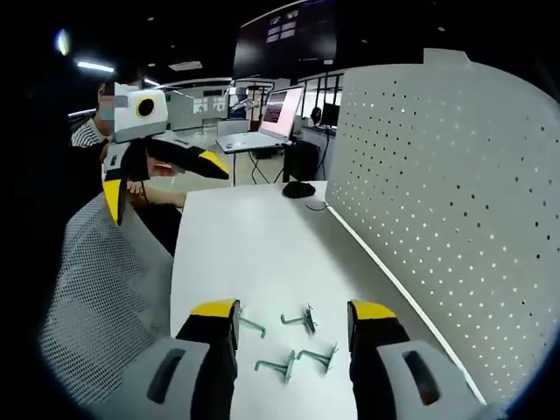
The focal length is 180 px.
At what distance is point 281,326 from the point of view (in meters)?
0.213

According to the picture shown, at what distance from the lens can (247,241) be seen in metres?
0.353

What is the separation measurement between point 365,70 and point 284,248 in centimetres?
40.3

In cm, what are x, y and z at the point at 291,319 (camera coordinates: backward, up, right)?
(-22.3, -14.4, 0.4)

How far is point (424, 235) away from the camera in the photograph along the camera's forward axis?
0.729 feet

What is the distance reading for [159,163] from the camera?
0.589ft

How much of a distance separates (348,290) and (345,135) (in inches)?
13.00

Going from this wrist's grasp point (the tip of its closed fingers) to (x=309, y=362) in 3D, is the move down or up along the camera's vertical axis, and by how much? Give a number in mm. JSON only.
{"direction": "down", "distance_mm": 125}

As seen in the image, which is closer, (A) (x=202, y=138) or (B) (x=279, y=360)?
(B) (x=279, y=360)

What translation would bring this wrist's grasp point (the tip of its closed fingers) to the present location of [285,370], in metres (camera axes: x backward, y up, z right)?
(-0.031, -0.127, -0.015)

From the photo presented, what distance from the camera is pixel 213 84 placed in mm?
4313

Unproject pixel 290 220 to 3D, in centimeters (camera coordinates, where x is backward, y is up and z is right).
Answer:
(-43.1, -1.6, 0.2)

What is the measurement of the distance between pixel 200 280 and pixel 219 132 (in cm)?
414.9

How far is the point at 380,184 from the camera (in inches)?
12.07

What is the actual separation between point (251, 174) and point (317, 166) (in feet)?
3.325

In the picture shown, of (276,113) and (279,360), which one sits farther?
(276,113)

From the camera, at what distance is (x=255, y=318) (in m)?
0.220

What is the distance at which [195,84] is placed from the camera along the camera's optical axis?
4.105 meters

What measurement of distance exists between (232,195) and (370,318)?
1.619 ft

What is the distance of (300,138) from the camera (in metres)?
2.930

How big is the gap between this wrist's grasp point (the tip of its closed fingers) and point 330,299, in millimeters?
157

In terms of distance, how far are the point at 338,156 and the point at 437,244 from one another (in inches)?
11.96

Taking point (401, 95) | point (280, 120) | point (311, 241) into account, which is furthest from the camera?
point (280, 120)

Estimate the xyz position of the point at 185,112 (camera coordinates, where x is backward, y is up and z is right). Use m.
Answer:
(-4.219, 3.000, -3.039)

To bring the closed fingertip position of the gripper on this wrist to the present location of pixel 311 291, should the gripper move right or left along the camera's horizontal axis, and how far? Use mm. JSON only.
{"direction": "right", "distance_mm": 24}

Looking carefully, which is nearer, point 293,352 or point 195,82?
point 293,352

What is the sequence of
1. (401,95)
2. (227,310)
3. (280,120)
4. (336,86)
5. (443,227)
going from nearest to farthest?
1. (227,310)
2. (443,227)
3. (401,95)
4. (280,120)
5. (336,86)
